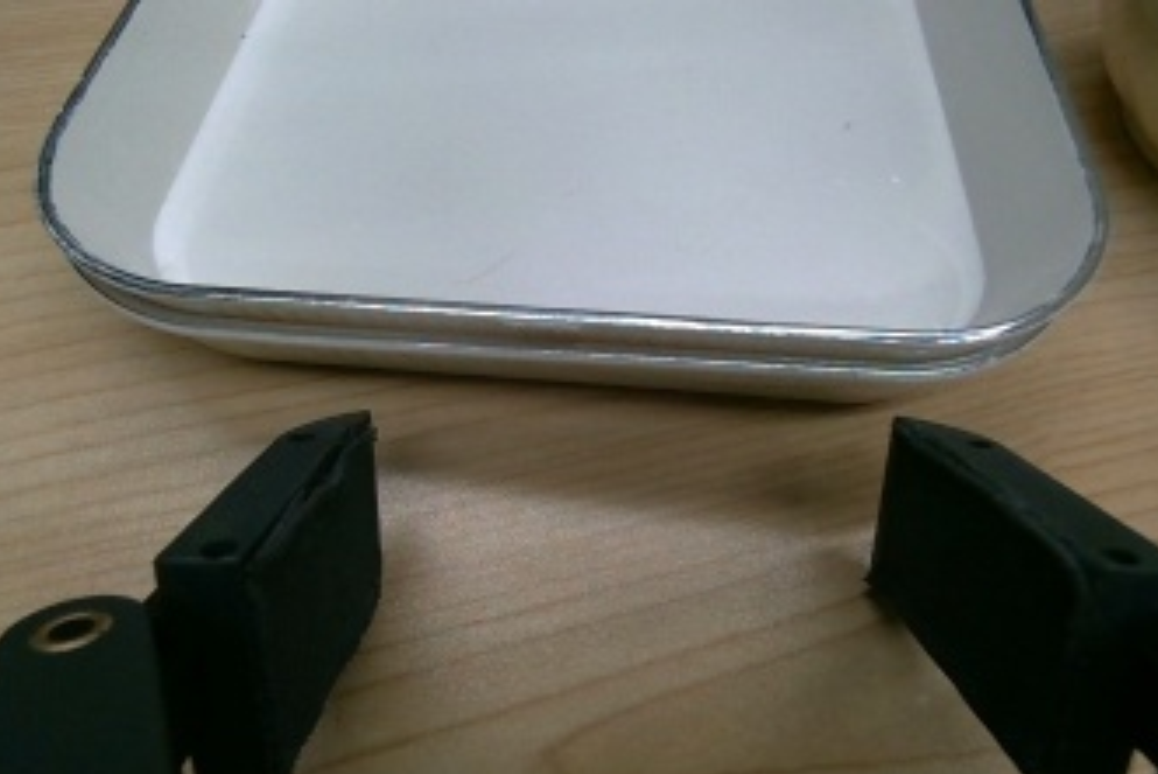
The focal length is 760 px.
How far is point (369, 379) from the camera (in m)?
0.121
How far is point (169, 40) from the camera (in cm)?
13.4
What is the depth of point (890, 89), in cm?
14.6
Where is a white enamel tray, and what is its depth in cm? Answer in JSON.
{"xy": [750, 197], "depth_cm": 13.2}
